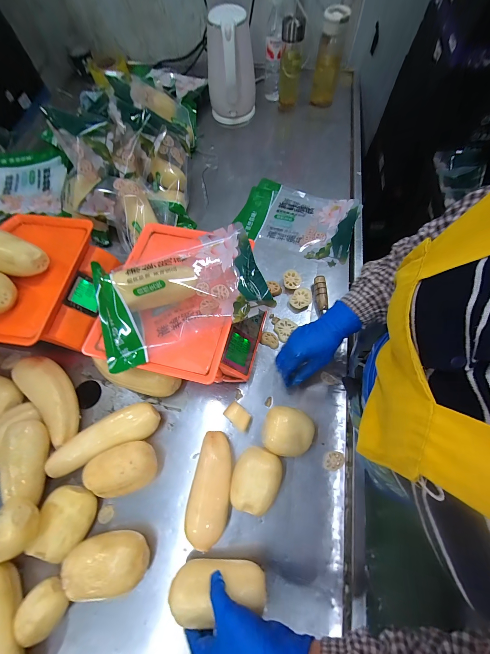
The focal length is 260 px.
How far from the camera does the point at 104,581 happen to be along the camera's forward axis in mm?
345

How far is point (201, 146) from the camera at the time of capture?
33.07 inches

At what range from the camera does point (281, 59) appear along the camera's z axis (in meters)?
0.811

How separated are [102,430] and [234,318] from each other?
11.92 inches

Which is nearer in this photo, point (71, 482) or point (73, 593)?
point (73, 593)

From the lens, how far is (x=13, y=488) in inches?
15.93

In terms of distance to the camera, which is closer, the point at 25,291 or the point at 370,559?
the point at 25,291

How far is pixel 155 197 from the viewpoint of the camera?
661 mm

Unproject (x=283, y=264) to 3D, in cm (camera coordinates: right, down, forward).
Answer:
(9.6, -14.9, 62.9)

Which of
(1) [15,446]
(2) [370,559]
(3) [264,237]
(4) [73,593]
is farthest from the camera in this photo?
(2) [370,559]

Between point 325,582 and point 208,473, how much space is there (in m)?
0.248

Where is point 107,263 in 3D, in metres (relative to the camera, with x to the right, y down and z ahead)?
(-0.317, -0.146, 0.601)

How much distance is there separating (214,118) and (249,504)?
1.149 meters

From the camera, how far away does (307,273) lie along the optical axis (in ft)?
2.049

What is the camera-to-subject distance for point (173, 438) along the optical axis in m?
0.482

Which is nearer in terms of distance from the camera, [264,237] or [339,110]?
[264,237]

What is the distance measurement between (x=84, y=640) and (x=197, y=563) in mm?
206

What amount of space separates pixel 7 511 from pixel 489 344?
57.2cm

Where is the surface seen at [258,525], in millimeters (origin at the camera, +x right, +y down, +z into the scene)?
(23, 338, 418)

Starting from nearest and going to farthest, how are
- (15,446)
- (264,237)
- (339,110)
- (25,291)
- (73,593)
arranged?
1. (73,593)
2. (15,446)
3. (25,291)
4. (264,237)
5. (339,110)

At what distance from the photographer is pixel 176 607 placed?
33.2cm

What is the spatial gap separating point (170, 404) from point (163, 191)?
0.525 metres

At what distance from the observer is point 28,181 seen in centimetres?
78.2
